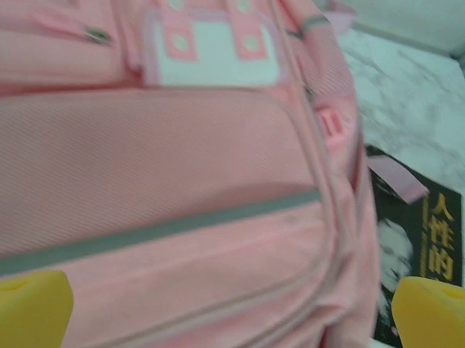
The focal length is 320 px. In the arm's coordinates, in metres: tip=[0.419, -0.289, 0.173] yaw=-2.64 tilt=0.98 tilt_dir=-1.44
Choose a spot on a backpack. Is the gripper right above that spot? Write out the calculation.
Backpack: at (168, 153)
Where the gripper would land: (152, 324)
Error right in the picture ~ -0.003 m
Error up in the picture ~ 0.097 m
Picture right, in the arm's axes = (cos(yaw), sin(yaw)) = (cos(-2.64), sin(-2.64)) = (-0.877, -0.481)
Picture up, in the arm's axes = (-sin(yaw), cos(yaw)) = (0.481, -0.877)
Move = error right * picture right + error up * picture up = -0.003 * (-0.877, -0.481) + 0.097 * (0.481, -0.877) = (0.049, -0.084) m
Goal = tip + move = (0.419, -0.289) + (0.049, -0.084) = (0.468, -0.373) m
Length of the move = sqrt(0.049**2 + (-0.084)**2) = 0.097 m
Lined up (within 0.02 m)? 0.097 >= 0.02, so no
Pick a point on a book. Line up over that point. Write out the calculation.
Book: at (420, 236)
Where the gripper would land: (152, 324)
Error right in the picture ~ 0.321 m
Error up in the picture ~ 0.105 m
Picture right, in the arm's axes = (cos(yaw), sin(yaw)) = (cos(-2.64), sin(-2.64)) = (-0.877, -0.481)
Picture up, in the arm's axes = (-sin(yaw), cos(yaw)) = (0.481, -0.877)
Move = error right * picture right + error up * picture up = 0.321 * (-0.877, -0.481) + 0.105 * (0.481, -0.877) = (-0.231, -0.246) m
Goal = tip + move = (0.419, -0.289) + (-0.231, -0.246) = (0.188, -0.535) m
Length of the move = sqrt((-0.231)**2 + (-0.246)**2) = 0.337 m
Lined up to begin with (within 0.02 m)? 0.337 >= 0.02, so no
